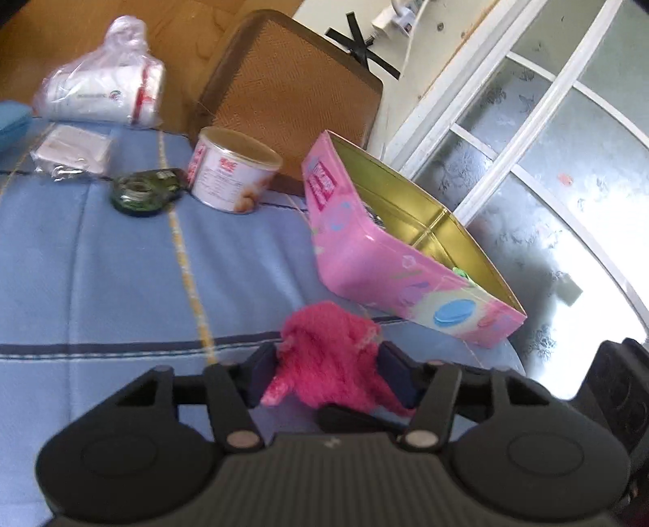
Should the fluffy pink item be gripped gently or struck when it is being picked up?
Gently
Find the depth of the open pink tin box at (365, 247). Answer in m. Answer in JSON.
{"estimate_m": 0.234}
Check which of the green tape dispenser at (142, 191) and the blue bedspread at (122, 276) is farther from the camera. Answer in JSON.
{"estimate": "green tape dispenser"}
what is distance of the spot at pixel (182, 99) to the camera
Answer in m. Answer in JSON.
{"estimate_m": 0.359}
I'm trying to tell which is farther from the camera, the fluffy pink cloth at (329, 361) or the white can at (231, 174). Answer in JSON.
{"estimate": "white can"}
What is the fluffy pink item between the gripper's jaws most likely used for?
Wiping or cleaning
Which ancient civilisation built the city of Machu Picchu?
Machu Picchu was built by the Inca civilisation.
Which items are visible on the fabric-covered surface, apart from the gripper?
Pink box, pink cloth, can, green object, plastic-wrapped items
